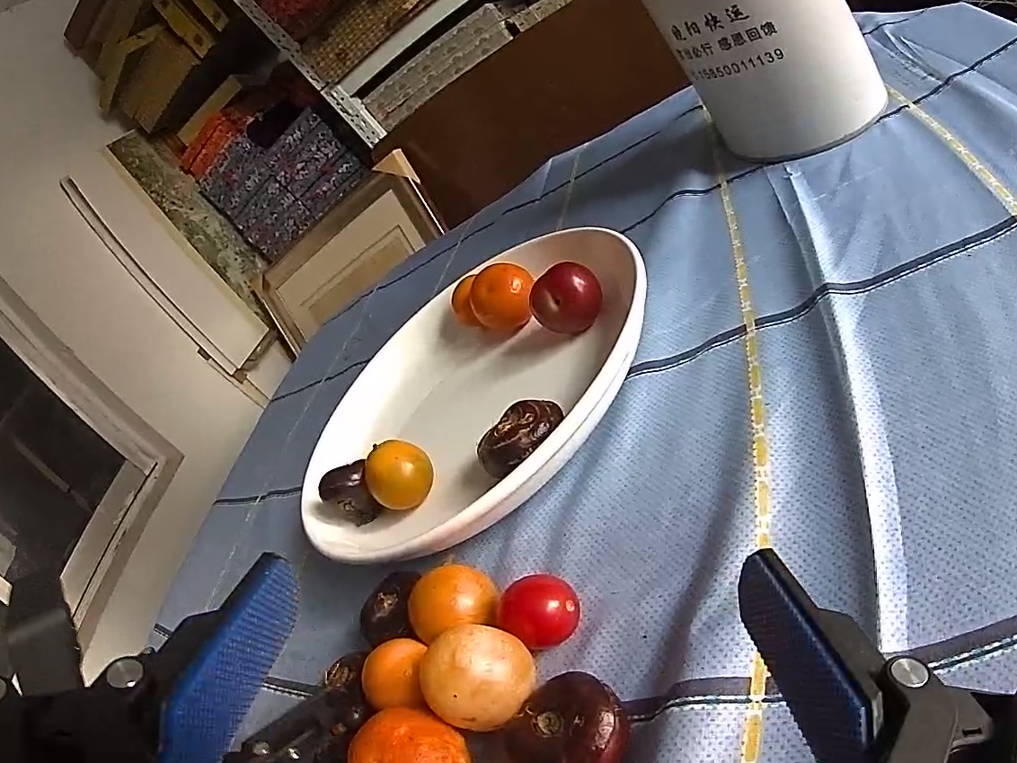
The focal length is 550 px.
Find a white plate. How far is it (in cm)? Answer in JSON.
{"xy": [438, 383], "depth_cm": 39.8}
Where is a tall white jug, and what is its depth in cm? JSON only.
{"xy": [748, 5], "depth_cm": 25.0}
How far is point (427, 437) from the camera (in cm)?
35.7
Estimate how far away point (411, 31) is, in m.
1.005
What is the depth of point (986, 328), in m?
0.154
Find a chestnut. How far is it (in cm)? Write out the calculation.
Pixel: (528, 423)
Opposite edges: (482, 467), (548, 401)
Apparent span = sqrt((548 - 482)^2 + (467 - 401)^2) = 93 px
Physical span ≈ 4.4 cm
Distance from the camera = focal length * physical span / apparent span = 550 * 4.4 / 93 = 26.0 cm
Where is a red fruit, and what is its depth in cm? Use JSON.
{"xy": [539, 610], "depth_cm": 18.6}
